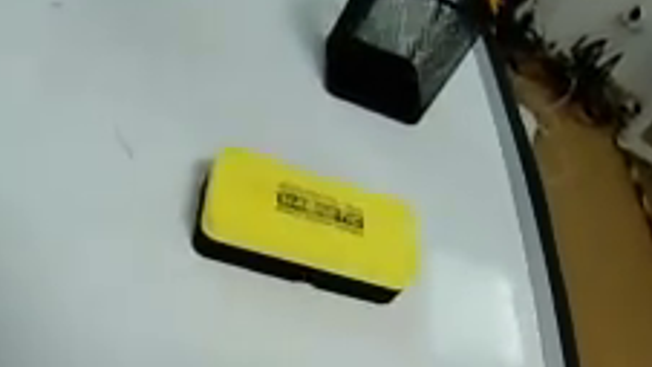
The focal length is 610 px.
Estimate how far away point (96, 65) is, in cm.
33.5
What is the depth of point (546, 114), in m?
2.164
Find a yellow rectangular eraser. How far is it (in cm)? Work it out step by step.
Pixel: (272, 218)
Edges: (202, 197), (416, 256)
Span in pixels = √((416 - 202)² + (256 - 197)²) = 222 px
Actual span ≈ 11.1 cm
Depth = focal length · actual span / span in pixels = 610 · 11.1 / 222 = 30.5 cm
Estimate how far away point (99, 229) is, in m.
0.276
